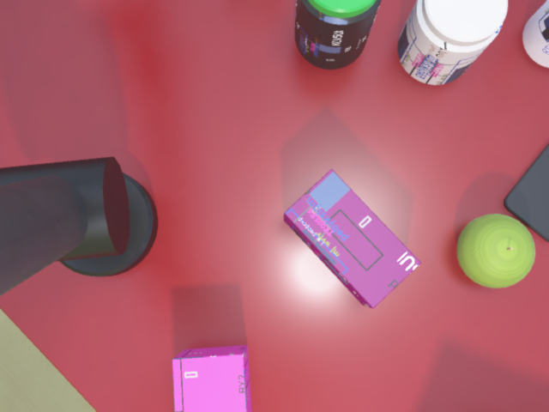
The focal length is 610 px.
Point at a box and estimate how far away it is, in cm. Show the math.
Pixel: (350, 239)
Opposite edges: (305, 193), (395, 287)
Size in the image = √((395 − 305)² + (287 − 193)²) = 130 px
Actual size ≈ 12.3 cm
Distance = focal length × actual size ÷ size in the image = 610 × 12.3 ÷ 130 = 57.7 cm
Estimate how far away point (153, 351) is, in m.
0.648
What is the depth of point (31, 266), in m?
0.383
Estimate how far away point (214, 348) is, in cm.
64.1
